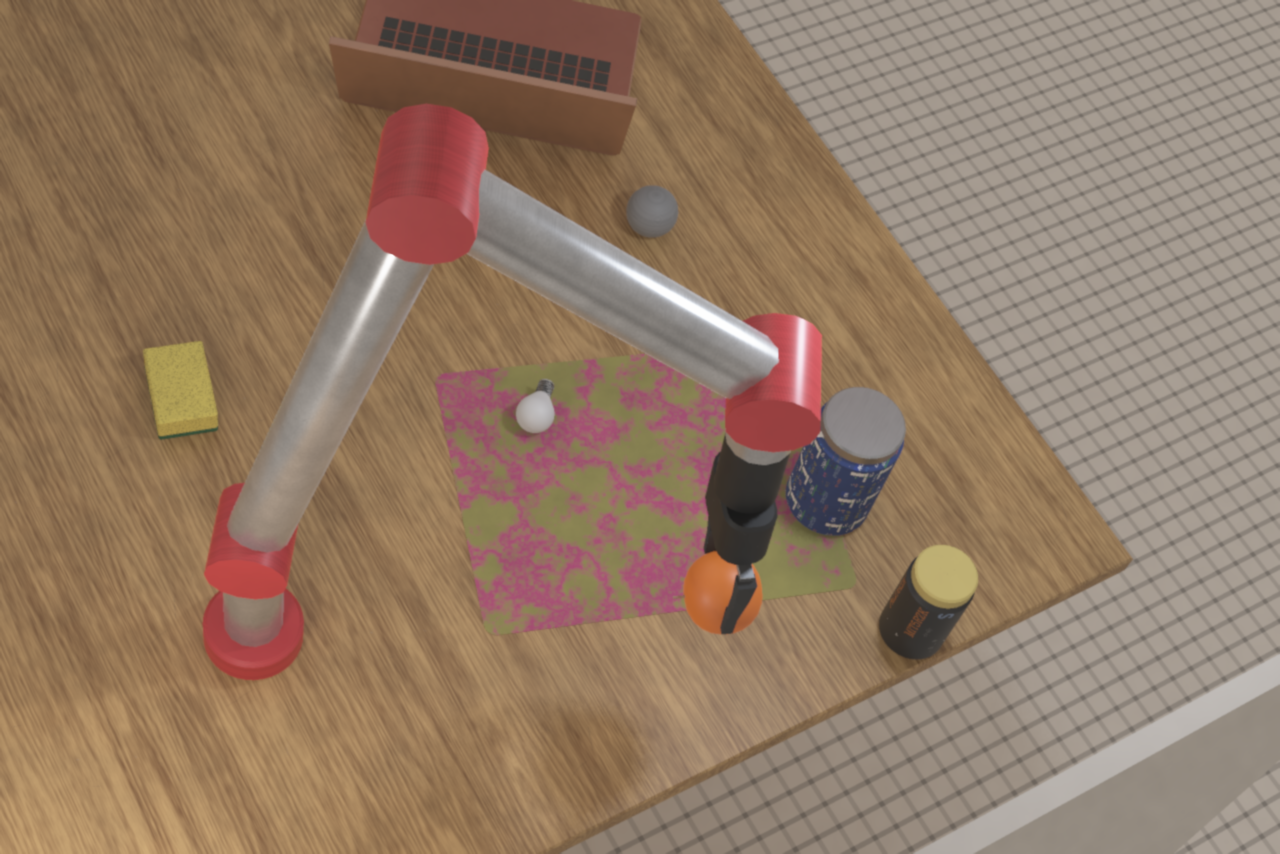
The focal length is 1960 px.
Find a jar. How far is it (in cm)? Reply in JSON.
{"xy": [928, 602], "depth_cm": 183.5}
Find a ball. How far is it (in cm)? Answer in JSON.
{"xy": [652, 211], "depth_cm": 210.6}
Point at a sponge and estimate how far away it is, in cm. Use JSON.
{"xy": [180, 390], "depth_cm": 191.4}
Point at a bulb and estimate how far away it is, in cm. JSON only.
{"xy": [537, 408], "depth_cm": 196.2}
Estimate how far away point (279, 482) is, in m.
1.533
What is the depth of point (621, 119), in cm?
206.1
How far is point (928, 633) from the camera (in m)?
1.871
